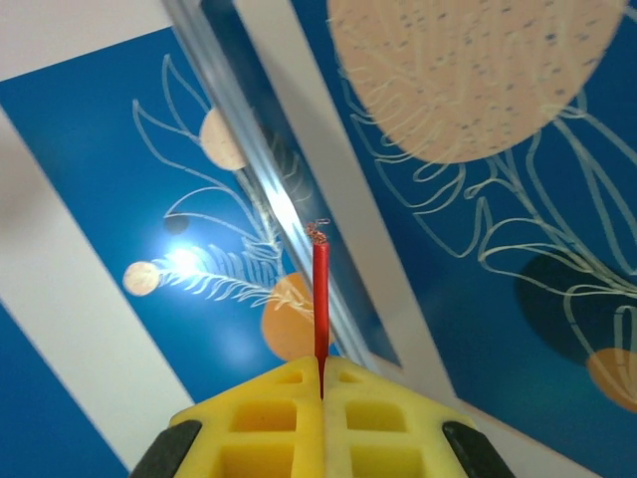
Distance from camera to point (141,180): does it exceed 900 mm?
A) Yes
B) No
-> B) No
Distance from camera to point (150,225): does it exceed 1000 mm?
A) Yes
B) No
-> B) No
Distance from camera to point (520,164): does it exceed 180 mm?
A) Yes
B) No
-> A) Yes
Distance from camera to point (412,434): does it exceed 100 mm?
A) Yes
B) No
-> B) No
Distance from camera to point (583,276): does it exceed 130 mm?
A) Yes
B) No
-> A) Yes
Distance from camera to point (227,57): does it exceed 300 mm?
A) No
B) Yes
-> B) Yes
